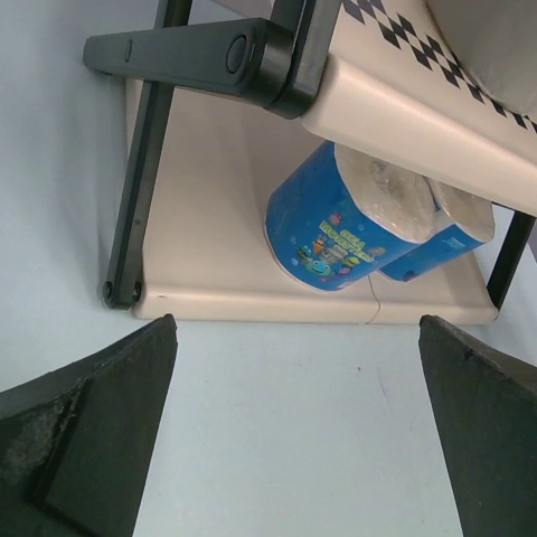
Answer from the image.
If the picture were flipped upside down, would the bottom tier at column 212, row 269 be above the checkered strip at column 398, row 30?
Yes
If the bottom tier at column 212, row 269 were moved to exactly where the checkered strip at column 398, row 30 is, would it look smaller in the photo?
No
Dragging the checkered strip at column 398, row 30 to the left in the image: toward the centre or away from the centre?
Toward the centre
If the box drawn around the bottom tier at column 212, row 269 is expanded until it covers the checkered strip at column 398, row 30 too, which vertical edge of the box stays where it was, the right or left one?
Left
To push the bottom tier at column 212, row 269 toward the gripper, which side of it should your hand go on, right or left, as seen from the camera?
Left
